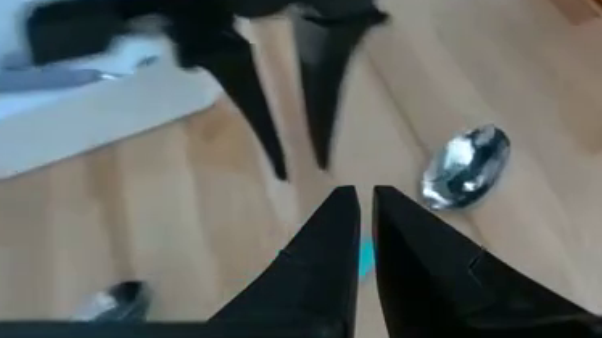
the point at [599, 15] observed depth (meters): 0.354
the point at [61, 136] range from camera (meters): 0.347
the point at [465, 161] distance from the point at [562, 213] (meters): 0.059
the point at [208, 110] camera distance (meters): 0.366
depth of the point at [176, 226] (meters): 0.321
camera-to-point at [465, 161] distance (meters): 0.296
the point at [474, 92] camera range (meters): 0.337
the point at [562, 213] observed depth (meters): 0.284
